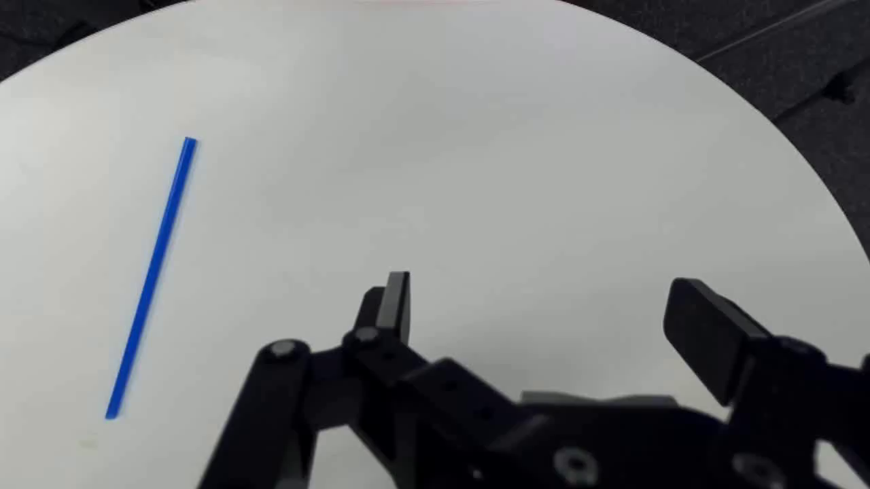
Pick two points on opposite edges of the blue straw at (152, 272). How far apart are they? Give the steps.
Real span ≈ 24.1 cm
Edges: (111, 418), (191, 138)
Span in the image = √((191 − 111)² + (418 − 138)²) = 291 px
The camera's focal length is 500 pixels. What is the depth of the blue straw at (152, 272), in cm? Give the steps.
Depth = focal length × real span / span in the image = 500 × 24.1 / 291 = 41.4 cm
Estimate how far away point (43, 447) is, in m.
0.404
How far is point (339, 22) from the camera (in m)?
0.422
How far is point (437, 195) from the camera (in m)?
0.451
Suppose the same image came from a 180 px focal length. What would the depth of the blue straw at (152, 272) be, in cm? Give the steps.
Depth = focal length × real span / span in the image = 180 × 24.1 / 291 = 14.9 cm
